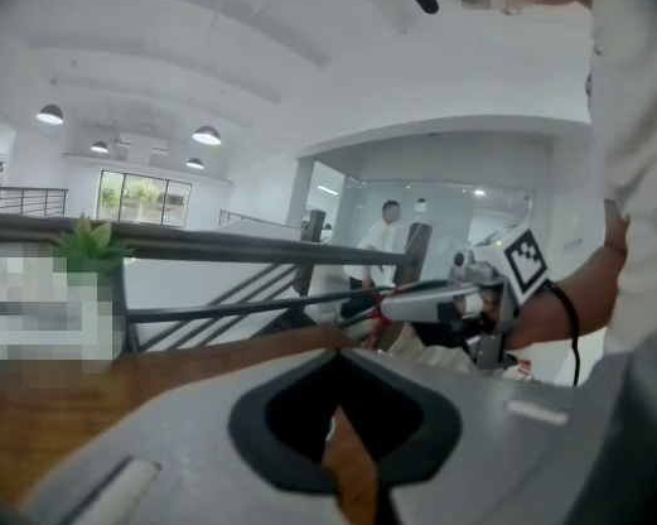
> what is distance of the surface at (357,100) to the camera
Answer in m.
2.073 m
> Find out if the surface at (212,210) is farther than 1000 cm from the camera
no
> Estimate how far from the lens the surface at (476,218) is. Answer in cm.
297.4 cm
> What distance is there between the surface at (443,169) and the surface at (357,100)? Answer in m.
2.254 m
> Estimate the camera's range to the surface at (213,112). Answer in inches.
150.2 in
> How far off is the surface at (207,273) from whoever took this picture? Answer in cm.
185.9 cm
